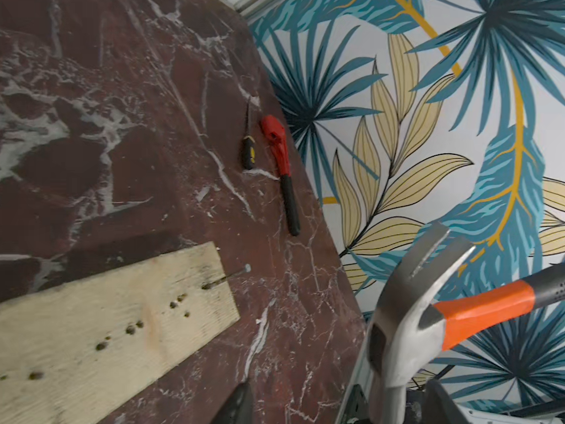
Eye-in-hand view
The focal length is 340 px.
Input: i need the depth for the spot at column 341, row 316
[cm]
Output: 65.5 centimetres.
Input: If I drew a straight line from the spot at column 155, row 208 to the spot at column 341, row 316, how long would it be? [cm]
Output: 42.6 centimetres.
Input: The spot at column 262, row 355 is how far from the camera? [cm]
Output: 42.3 centimetres.
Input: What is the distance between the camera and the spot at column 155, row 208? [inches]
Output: 14.4 inches.
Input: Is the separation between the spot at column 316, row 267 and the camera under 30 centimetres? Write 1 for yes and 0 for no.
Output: 0
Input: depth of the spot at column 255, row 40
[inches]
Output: 31.6 inches.
